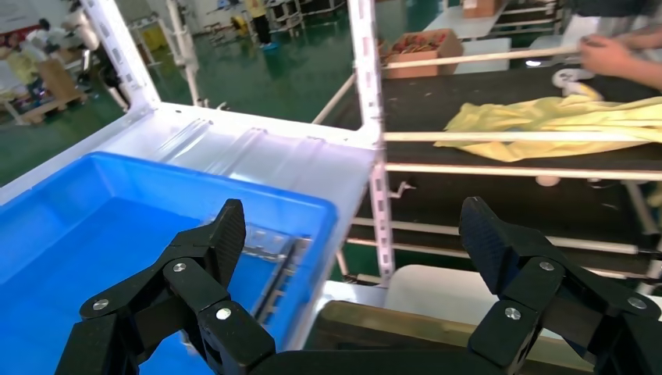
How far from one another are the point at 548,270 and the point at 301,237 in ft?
1.015

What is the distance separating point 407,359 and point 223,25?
6.271m

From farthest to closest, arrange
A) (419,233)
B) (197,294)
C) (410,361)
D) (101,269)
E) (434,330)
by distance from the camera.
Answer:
1. (419,233)
2. (434,330)
3. (101,269)
4. (197,294)
5. (410,361)

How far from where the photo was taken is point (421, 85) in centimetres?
144.3

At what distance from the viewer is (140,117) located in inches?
26.39

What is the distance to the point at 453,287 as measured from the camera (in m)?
0.659

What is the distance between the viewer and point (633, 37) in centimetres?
105.8

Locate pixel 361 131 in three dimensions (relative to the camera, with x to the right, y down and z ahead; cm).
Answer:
(4.8, -9.8, 55.7)

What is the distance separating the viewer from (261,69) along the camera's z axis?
430.2 cm

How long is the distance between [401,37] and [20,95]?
163.87 inches

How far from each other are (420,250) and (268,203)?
0.988 meters

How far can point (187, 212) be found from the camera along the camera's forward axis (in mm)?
443

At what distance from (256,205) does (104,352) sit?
1.051 feet

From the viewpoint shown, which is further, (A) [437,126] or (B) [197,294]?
(A) [437,126]

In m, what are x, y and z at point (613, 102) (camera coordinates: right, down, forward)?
(0.789, -0.250, 0.943)

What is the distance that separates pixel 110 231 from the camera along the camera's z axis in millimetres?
426

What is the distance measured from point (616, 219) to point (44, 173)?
5.111 ft

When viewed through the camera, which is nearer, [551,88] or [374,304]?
[374,304]

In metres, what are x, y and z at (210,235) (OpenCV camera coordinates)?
(-0.045, 0.016, 0.125)

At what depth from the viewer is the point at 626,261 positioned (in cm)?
107.6

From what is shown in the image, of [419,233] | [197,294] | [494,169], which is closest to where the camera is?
[197,294]

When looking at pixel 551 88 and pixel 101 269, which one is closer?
pixel 101 269

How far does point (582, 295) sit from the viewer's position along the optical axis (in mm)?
99
